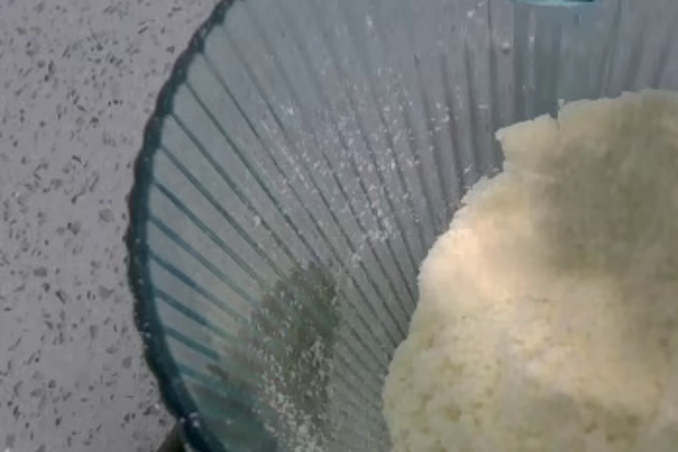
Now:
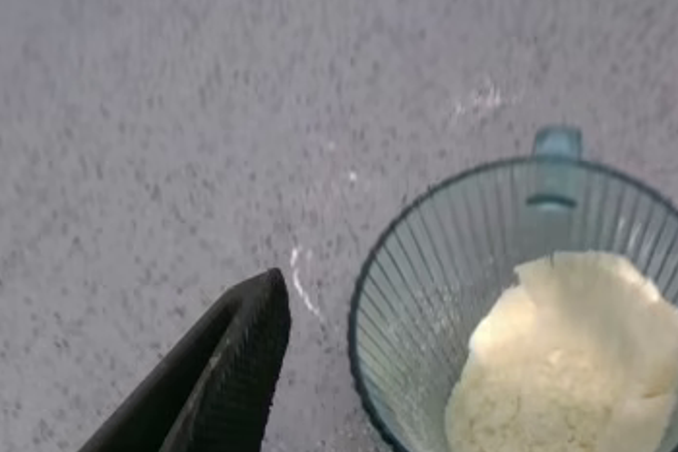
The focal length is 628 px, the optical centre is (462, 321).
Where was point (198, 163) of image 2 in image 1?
[106, 33]
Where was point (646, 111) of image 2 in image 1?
out of view
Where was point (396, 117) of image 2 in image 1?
out of view
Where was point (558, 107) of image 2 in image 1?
out of view
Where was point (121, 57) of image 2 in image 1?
out of view
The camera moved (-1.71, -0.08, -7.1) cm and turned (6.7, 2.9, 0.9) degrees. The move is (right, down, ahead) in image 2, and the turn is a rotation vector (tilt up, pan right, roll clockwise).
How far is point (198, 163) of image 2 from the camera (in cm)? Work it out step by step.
Same point in image 1: (106, 33)
Lens distortion: small
Corrected for the turn = (106, 33) rotated by (-6.7, -2.9, -0.9) degrees = (76, 116)
Shift in x = 76 − 198 = -122 px
Pixels from centre = 76 − 462 = -386 px
Depth = (focal length × move right − pixels from centre × move ahead) ÷ shift = (628 × (-1.71) − (-386) × (-7.1)) ÷ (-122) = (-1073.88 − 2740.6) ÷ (-122) = -3814.48 ÷ (-122) = 31.3 cm
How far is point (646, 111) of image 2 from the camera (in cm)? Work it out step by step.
Same point in image 1: out of view, so can't triangulate
Depth by eye ≈ 29.1 cm
